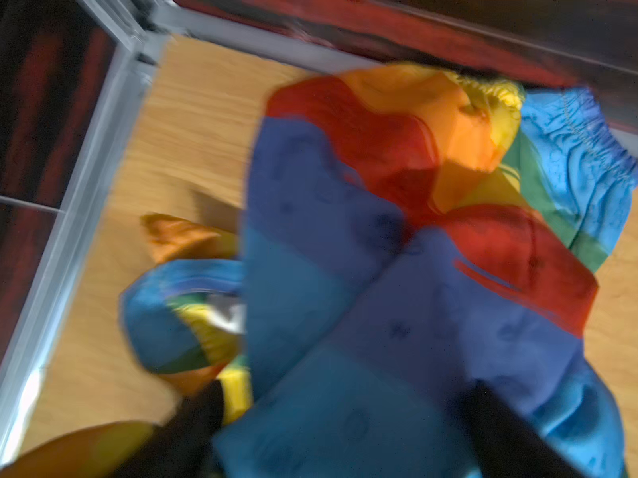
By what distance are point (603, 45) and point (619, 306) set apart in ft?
0.565

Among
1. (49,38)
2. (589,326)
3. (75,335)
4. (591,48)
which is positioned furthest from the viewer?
(49,38)

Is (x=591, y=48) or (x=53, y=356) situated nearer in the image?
(x=591, y=48)

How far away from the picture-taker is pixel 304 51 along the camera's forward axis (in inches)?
9.50

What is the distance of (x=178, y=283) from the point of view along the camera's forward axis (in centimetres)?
17.7

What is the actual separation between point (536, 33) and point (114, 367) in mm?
370

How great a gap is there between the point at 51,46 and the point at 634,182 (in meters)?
0.479

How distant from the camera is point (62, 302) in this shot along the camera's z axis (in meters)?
0.263

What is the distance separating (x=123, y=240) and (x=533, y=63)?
0.334 m

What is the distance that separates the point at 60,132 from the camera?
10.73 inches

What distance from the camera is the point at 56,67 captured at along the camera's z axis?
0.856 feet

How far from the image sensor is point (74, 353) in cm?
22.7

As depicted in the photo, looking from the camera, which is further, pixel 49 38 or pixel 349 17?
pixel 49 38

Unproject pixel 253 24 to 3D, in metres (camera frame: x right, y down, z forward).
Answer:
(-0.057, -0.178, 0.246)

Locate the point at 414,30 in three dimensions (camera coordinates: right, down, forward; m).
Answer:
(0.069, -0.141, 0.190)

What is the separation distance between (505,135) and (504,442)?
156 millimetres

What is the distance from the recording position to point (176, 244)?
0.189m

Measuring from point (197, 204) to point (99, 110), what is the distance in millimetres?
155

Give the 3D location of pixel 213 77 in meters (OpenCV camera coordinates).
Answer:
(-0.091, -0.132, 0.245)

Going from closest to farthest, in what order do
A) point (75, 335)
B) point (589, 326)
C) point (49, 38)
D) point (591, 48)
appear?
point (591, 48), point (589, 326), point (75, 335), point (49, 38)

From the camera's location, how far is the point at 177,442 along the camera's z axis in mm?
69

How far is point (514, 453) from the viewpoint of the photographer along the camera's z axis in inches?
2.45

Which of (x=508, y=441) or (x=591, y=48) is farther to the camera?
(x=591, y=48)
